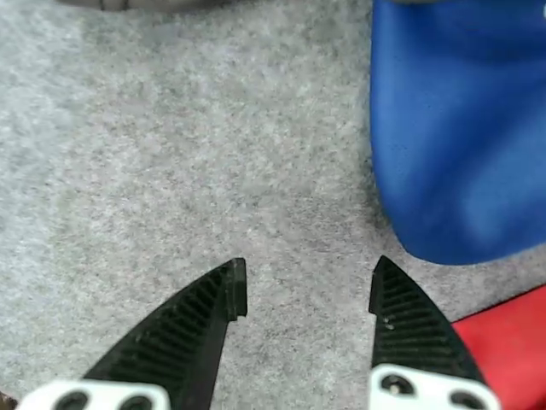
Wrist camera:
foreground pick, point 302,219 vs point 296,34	point 296,34
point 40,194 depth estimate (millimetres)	152
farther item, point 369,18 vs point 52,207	point 52,207
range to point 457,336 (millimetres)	88
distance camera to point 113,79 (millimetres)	135
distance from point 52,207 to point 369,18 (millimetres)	136
